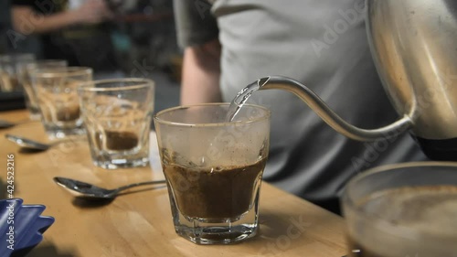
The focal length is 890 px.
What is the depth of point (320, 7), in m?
0.909
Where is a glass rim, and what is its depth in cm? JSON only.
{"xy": [209, 123], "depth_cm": 63.3}
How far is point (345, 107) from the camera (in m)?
0.919
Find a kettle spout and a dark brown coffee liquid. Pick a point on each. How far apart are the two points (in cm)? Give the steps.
Kettle spout: pixel (332, 114), depth ~ 64.2 cm
Dark brown coffee liquid: pixel (214, 189), depth ~ 63.3 cm
Difference in the image plane ~ 10.0 cm
Depth difference = 64.2 - 63.3 = 0.9 cm
Distance = sqrt(difference in the image plane**2 + depth difference**2) = sqrt(10.0**2 + 0.9**2) = 10.0 cm
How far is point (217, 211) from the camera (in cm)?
63.8
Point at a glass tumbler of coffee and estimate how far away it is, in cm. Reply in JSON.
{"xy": [213, 169], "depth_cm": 63.3}
